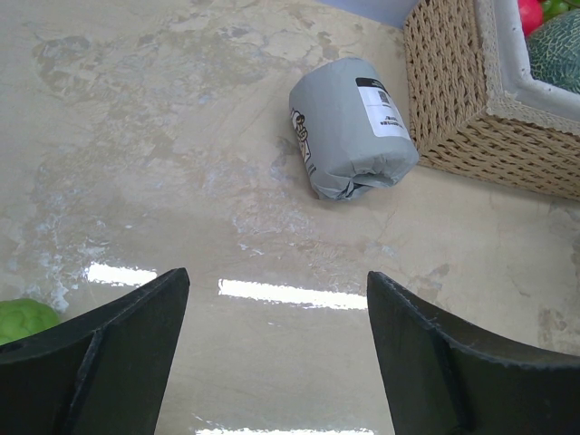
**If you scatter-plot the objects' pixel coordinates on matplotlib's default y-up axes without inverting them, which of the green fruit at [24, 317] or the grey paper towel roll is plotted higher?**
the green fruit

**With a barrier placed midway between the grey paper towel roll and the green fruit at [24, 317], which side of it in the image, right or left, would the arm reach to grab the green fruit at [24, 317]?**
left

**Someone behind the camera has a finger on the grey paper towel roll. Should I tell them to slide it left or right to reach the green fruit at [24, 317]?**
left

